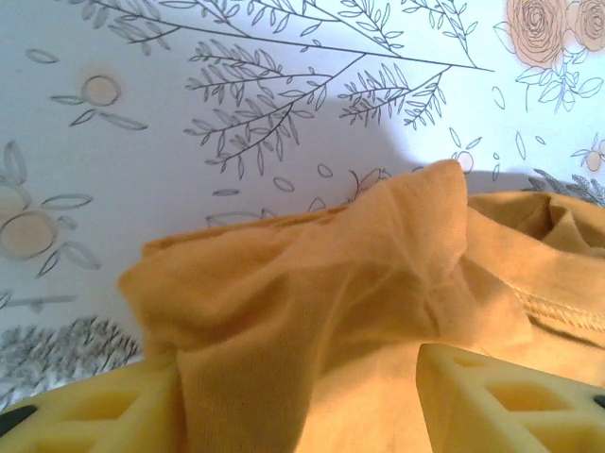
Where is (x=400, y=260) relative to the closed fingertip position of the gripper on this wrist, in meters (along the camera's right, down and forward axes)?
(0.023, -0.026, 0.002)

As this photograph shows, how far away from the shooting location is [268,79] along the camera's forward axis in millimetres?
116

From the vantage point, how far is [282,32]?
117 millimetres

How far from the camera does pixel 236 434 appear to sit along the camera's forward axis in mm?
74

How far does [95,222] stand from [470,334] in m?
0.108

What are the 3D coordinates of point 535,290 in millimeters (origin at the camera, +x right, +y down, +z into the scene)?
(75, 21, 120)

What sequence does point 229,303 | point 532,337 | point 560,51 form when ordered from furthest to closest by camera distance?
point 560,51
point 532,337
point 229,303

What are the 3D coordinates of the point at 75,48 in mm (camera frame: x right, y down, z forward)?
(-60, -46, 95)

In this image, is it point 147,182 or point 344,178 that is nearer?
point 147,182

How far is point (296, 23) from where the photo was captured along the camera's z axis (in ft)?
0.388

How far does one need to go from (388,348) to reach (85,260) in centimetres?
8.6

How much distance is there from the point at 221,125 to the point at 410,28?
82 mm

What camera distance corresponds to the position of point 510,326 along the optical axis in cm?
10.8

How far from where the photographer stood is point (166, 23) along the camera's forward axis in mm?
103

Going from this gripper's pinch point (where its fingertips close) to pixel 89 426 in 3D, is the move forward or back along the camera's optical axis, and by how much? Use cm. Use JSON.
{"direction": "back", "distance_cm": 3.4}

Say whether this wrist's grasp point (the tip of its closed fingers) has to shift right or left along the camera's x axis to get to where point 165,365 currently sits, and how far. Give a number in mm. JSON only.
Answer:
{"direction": "left", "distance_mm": 32}

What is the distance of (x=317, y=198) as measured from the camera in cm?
12.5

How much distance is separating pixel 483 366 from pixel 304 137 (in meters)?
0.084

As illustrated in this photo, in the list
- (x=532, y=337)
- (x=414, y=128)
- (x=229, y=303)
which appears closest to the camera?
(x=229, y=303)

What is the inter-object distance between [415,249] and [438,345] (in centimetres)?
2.6

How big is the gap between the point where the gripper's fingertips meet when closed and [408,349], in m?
0.028

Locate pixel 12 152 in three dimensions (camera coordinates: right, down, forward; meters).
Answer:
(-0.073, -0.019, 0.091)

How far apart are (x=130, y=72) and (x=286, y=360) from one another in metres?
0.086

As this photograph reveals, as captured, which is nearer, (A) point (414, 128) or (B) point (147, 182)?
(B) point (147, 182)

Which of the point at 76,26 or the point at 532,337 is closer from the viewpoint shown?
the point at 76,26

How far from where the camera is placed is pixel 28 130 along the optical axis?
0.302 ft

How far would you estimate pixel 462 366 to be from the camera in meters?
0.077
